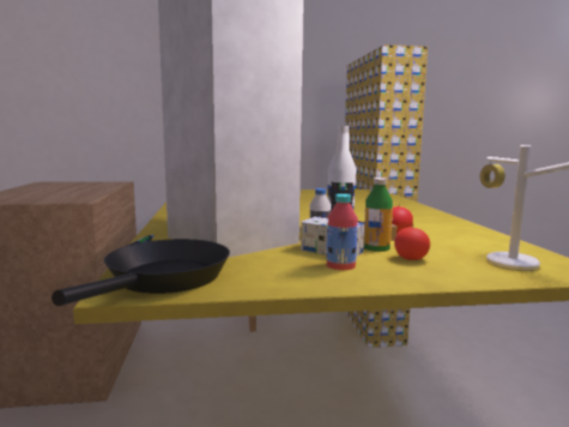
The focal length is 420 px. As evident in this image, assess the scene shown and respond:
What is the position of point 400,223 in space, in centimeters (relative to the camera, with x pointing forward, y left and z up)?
(116.1, -32.1, -2.8)

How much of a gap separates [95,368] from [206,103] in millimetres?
1314

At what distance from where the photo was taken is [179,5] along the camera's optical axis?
3.103 feet

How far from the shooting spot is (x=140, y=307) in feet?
2.28

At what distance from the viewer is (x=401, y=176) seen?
2029 millimetres

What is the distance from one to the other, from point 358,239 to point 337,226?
0.13 metres

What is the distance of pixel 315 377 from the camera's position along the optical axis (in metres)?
1.92

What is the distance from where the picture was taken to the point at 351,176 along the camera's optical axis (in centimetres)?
115.0

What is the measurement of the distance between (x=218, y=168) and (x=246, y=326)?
1.67 meters

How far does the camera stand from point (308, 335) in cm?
231.0

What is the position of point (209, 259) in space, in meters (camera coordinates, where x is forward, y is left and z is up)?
(0.904, 0.163, -0.099)

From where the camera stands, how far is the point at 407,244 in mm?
922

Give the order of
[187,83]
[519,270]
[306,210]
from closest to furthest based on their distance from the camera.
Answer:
[519,270]
[187,83]
[306,210]

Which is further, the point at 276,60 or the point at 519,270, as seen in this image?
the point at 276,60

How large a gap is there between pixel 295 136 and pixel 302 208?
59.8 cm

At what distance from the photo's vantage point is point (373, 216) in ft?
3.31
